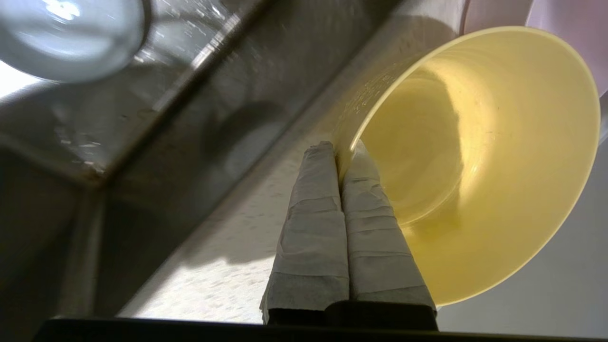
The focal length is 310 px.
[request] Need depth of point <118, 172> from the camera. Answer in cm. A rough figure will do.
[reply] Looks like 34 centimeters.
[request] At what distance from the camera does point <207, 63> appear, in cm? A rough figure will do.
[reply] Close to 34 centimeters.
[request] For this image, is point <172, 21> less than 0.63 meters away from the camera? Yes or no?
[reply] Yes
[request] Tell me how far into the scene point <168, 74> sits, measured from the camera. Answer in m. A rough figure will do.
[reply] Around 0.33 meters.
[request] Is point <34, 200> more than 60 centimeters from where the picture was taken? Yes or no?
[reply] No
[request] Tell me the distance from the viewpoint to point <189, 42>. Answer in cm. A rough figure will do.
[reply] I'd estimate 33 centimeters.
